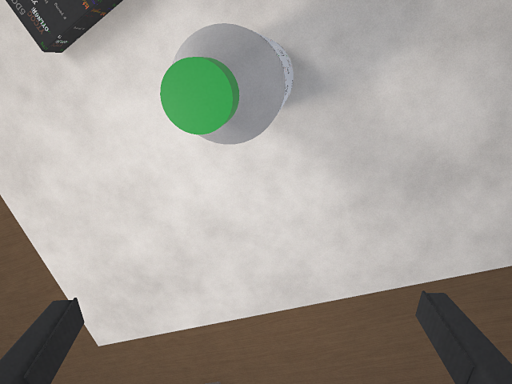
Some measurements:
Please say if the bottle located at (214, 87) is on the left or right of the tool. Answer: Left
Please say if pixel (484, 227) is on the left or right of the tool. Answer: Right
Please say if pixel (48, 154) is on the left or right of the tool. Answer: Left
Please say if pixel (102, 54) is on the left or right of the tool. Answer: Left
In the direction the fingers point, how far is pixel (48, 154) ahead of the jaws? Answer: 24.7 centimeters
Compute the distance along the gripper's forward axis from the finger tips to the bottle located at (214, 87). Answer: 5.8 centimeters
